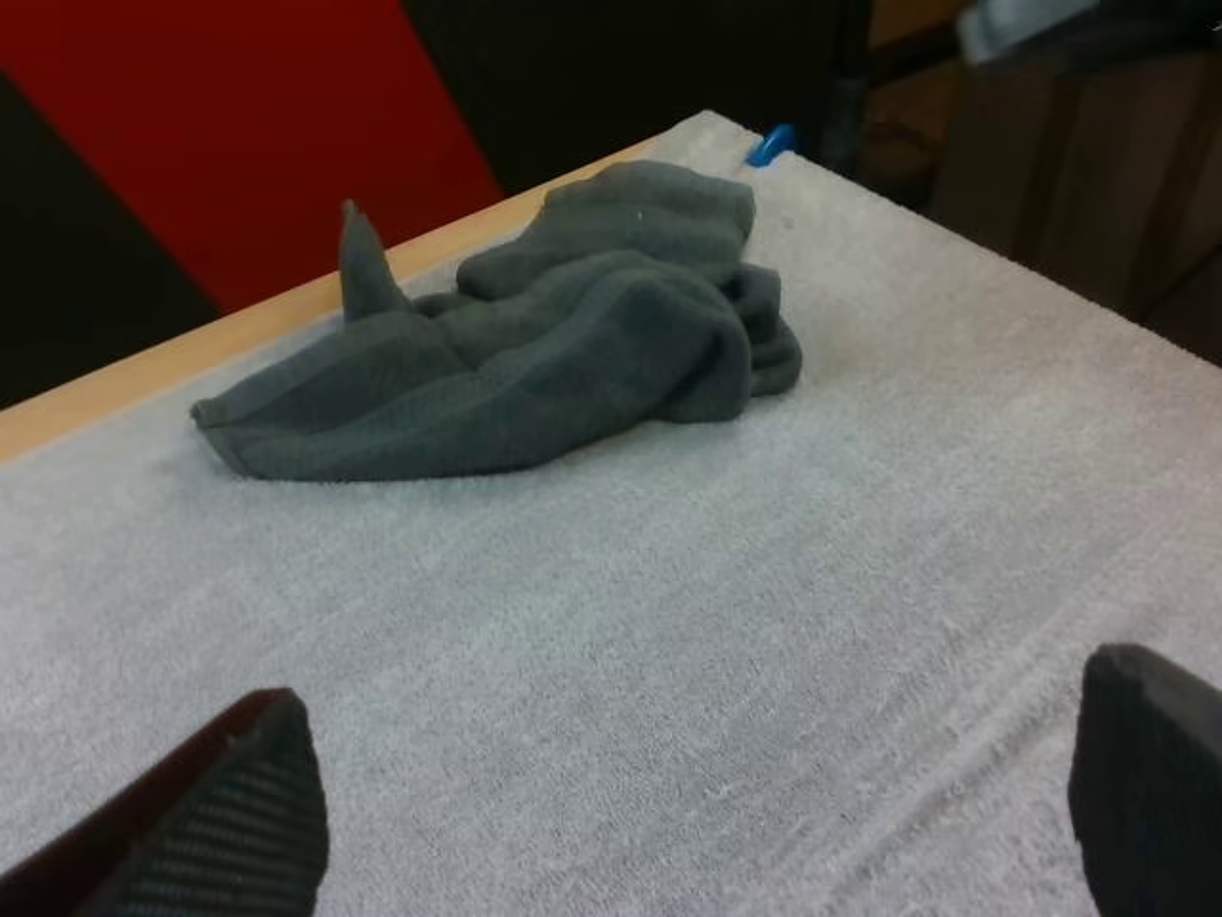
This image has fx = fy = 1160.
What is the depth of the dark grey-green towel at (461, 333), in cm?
59.5
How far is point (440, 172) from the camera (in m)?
1.10
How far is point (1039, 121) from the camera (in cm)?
135.2
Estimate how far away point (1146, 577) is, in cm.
52.6
